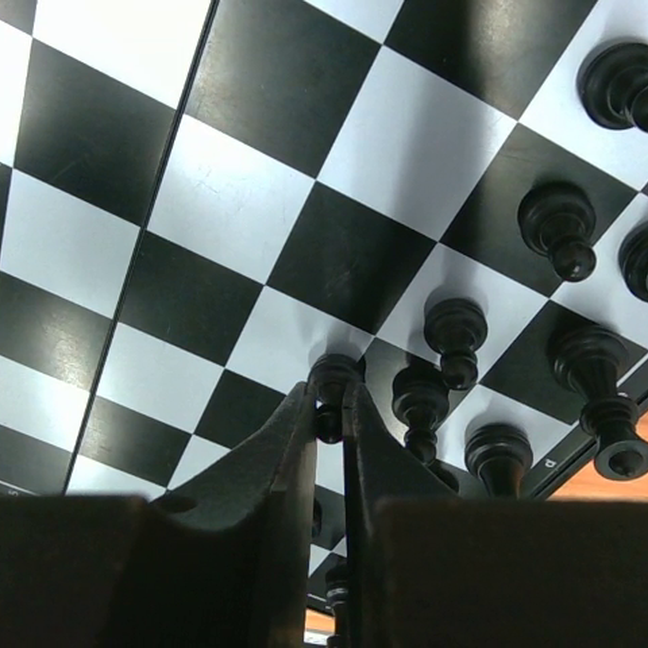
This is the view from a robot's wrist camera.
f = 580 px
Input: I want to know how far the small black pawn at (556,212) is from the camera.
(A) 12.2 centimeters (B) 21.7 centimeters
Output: A
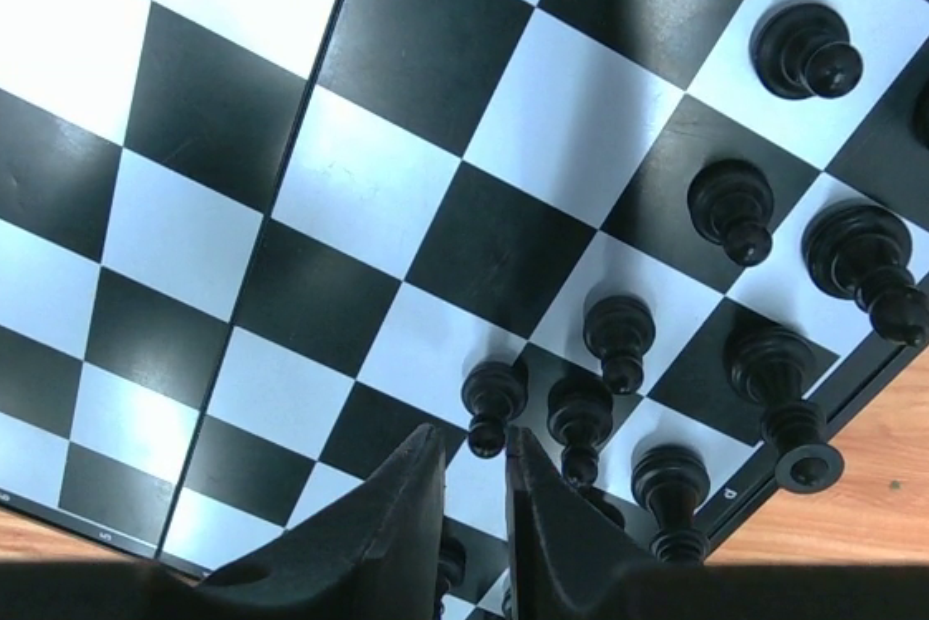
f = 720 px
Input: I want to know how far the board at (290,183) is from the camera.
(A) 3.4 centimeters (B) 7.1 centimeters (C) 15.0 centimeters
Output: C
